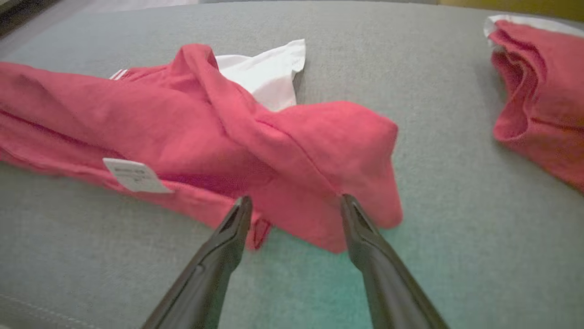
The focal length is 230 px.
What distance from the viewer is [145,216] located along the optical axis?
0.176 m

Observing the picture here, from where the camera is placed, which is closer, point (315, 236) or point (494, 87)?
point (315, 236)

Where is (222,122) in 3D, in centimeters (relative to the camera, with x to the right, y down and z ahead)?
(-4.3, -3.7, 13.7)

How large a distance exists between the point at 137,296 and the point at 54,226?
0.103m

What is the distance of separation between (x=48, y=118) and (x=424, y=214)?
302mm

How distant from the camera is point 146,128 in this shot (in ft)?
0.499

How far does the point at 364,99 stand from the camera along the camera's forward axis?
21.2 centimetres

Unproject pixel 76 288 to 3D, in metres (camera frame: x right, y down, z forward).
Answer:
(-0.167, 0.082, 0.166)

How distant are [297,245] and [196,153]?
9.1 centimetres

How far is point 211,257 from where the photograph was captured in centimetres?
7.5

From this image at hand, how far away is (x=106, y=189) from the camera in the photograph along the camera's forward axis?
18.9 cm

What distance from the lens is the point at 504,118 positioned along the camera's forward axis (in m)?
0.176

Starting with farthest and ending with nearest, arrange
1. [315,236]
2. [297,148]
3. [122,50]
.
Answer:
1. [122,50]
2. [315,236]
3. [297,148]

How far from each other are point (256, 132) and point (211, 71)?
0.062 m

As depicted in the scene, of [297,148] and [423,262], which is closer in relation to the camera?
[297,148]

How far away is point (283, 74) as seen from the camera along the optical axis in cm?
21.4

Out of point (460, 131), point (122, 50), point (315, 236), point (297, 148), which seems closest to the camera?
point (297, 148)

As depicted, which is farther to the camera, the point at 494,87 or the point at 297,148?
the point at 494,87

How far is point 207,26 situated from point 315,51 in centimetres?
17.3

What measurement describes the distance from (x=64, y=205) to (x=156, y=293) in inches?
4.73

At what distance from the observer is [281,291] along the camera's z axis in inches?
5.92

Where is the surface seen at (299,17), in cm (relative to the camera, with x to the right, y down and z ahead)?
(1.0, -23.1, 30.9)

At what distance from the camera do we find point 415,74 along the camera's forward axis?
22.7 cm
